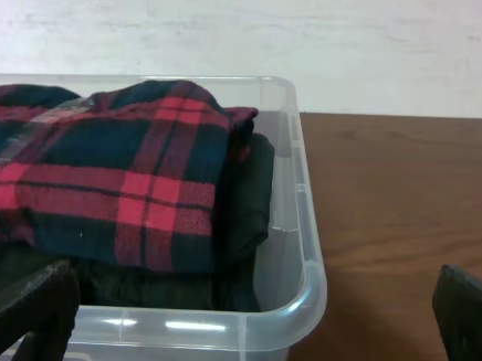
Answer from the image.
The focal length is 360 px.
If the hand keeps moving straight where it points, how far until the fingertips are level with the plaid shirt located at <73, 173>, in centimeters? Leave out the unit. 9.3
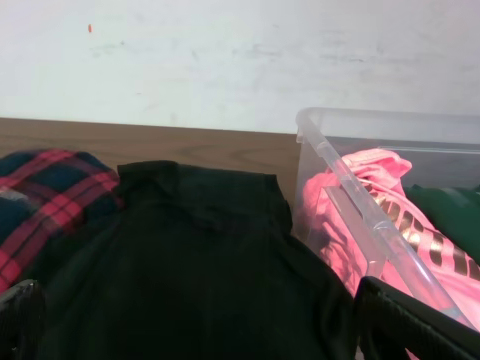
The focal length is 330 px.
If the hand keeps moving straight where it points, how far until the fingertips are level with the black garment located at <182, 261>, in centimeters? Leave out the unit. 14.4
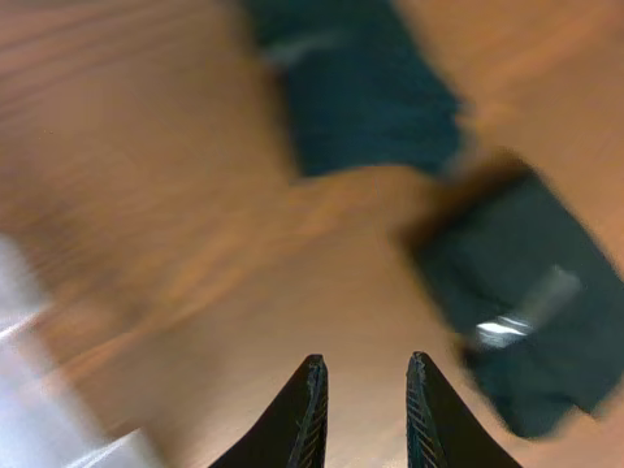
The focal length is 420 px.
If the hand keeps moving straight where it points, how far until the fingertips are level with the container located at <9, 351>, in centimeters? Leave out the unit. 14.7
